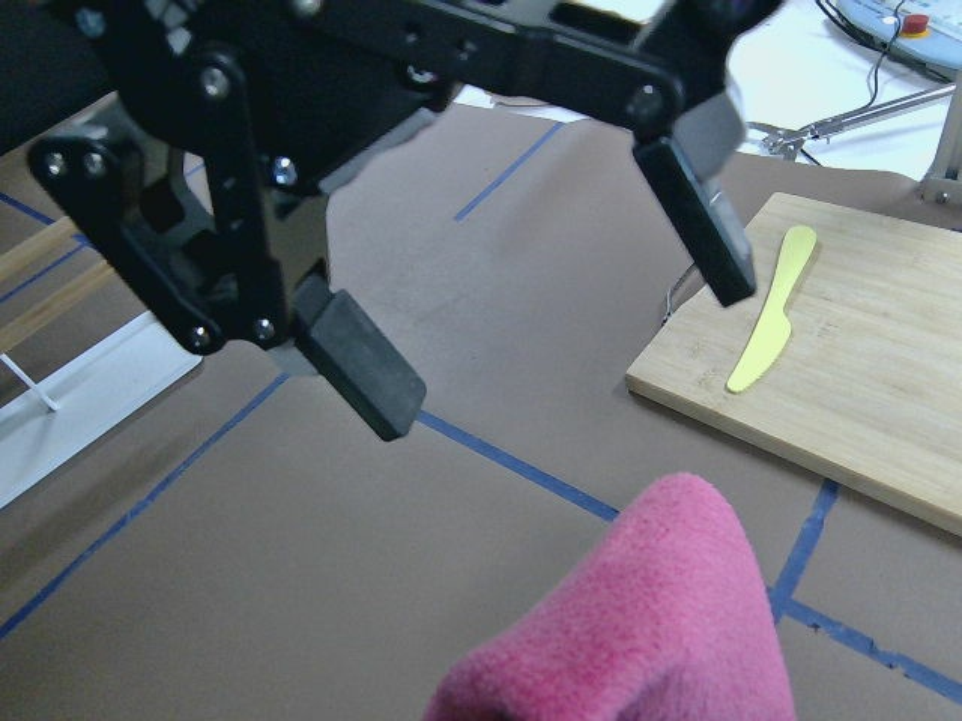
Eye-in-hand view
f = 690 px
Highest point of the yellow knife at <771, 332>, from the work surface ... 20 millimetres
